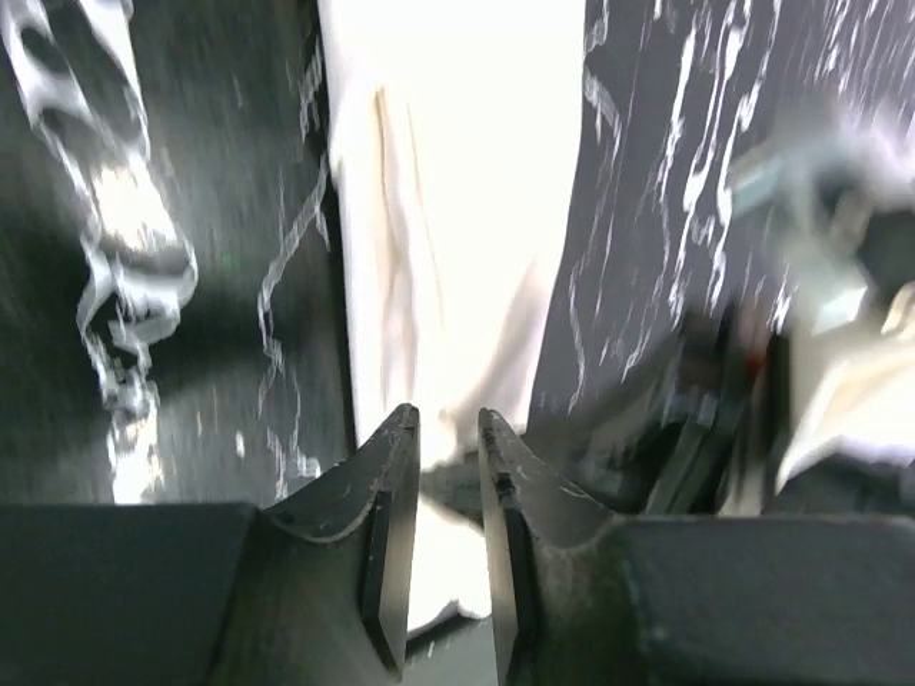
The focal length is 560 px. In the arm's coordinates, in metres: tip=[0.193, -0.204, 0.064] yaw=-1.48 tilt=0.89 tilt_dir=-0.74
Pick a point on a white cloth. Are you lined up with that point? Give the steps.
White cloth: at (455, 96)
Going straight down, the gripper lands at: (341, 365)
Error right in the picture ≈ 0.048 m
Error up in the picture ≈ 0.087 m
Picture right, in the arm's axes = (cos(yaw), sin(yaw)) = (cos(-1.48), sin(-1.48)) = (0.091, -0.996)
Picture up, in the arm's axes = (-sin(yaw), cos(yaw)) = (0.996, 0.091)
Move = error right * picture right + error up * picture up = 0.048 * (0.091, -0.996) + 0.087 * (0.996, 0.091) = (0.091, -0.040) m
Target = tip + move = (0.193, -0.204) + (0.091, -0.040) = (0.284, -0.244) m
Length of the move = sqrt(0.091^2 + (-0.040)^2) = 0.099 m
Lined up (within 0.02 m)? 0.099 >= 0.02, so no
